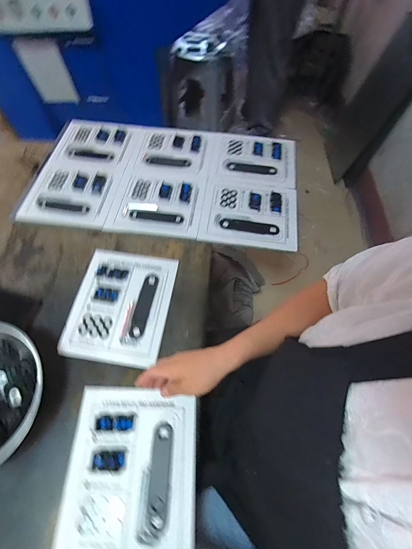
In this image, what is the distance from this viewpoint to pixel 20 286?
0.545 meters

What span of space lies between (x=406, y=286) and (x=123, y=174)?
0.673m

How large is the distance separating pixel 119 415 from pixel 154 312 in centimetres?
18.5

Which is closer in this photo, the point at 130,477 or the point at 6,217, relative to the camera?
the point at 130,477

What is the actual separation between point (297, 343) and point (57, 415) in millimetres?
413

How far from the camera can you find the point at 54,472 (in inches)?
15.74

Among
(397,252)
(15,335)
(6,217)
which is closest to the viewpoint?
(397,252)

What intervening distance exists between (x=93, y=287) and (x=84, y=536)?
38.7 cm

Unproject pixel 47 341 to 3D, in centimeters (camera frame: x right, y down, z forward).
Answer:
(-29.7, 12.4, 48.4)

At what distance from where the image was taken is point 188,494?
15.64 inches

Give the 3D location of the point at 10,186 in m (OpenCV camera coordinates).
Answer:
(-0.518, -0.233, 0.673)

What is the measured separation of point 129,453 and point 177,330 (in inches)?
8.15

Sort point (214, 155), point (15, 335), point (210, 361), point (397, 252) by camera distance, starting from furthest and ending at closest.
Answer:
point (214, 155), point (15, 335), point (210, 361), point (397, 252)

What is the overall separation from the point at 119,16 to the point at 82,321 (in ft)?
4.735

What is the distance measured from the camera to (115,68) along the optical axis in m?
1.362

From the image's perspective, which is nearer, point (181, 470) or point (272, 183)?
point (181, 470)

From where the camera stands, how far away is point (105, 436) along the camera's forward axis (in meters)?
0.423

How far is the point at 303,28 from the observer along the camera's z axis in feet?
6.430

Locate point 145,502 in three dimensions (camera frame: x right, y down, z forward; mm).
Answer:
(-89, 331, 388)

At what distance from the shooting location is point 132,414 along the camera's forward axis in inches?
17.30

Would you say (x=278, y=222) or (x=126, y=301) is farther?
(x=278, y=222)

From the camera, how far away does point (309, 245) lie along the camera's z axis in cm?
152.3

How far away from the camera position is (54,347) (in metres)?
0.483
